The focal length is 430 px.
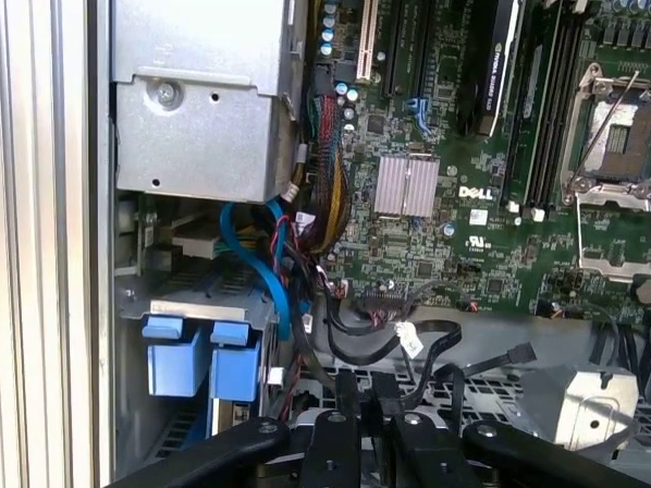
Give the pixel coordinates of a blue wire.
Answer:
(267, 268)

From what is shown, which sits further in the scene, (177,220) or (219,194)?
(177,220)

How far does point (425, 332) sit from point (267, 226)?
0.565ft

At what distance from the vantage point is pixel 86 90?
0.549 feet

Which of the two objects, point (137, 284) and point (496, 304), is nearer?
point (137, 284)

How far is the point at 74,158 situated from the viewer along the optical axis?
6.72 inches

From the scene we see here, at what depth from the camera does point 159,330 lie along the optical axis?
0.195 m

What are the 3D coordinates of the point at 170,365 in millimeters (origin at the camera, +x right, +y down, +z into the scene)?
(-74, 58, 203)

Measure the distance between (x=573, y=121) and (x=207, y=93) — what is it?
272 millimetres

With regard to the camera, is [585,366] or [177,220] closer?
[177,220]

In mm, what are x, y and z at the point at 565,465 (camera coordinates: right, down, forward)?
(52, 48, 91)

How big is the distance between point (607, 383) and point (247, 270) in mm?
237

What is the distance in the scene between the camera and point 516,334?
0.359 metres

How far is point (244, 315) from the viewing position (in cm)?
20.1

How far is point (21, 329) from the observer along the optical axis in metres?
0.183

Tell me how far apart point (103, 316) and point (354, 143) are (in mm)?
204

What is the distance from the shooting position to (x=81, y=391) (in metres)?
0.191

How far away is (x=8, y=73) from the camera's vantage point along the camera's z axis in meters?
0.163
